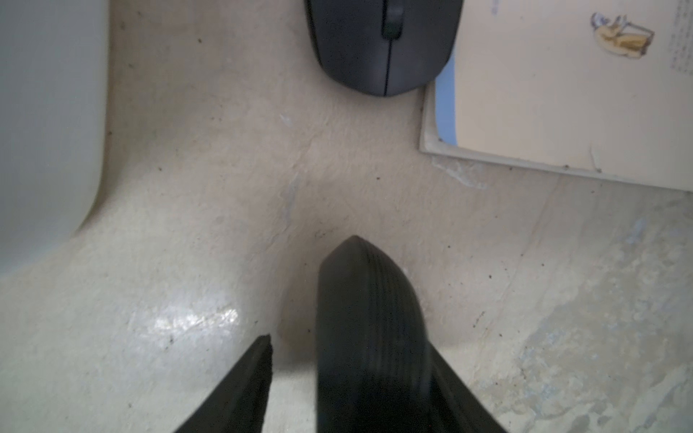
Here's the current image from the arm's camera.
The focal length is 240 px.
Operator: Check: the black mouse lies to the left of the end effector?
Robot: No
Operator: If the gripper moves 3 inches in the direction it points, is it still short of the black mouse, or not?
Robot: No
